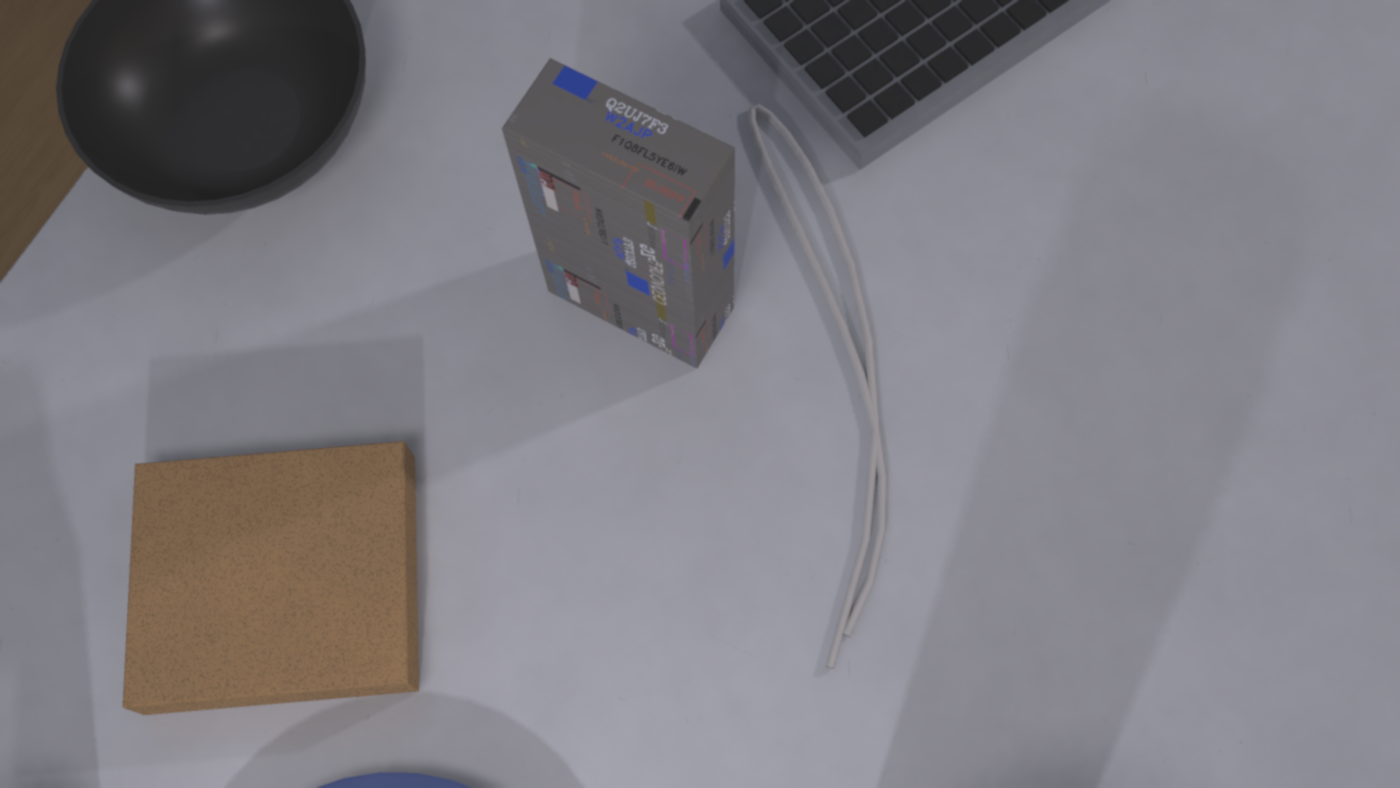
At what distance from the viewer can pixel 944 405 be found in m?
0.76

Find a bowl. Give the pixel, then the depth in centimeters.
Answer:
[210, 96], 83.1 centimeters

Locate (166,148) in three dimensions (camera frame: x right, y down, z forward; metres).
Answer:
(-0.297, -0.137, 0.817)

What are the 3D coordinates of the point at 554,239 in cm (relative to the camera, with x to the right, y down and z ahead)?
(-7.1, -7.5, 71.3)

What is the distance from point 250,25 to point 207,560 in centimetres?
31.5

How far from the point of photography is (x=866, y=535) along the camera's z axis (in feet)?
2.42

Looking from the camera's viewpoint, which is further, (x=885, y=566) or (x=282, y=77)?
(x=282, y=77)

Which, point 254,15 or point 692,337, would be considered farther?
point 254,15

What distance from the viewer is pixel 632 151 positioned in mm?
621

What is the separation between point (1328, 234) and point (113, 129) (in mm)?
663

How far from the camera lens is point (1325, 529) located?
73.7 cm

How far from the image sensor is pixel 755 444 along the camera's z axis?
0.76 meters

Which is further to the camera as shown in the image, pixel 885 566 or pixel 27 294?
pixel 27 294

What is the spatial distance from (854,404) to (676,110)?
0.656 ft

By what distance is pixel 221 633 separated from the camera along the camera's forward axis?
70.1 cm

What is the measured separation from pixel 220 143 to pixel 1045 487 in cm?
48.8

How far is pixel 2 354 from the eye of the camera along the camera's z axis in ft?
2.57

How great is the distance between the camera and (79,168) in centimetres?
166.7
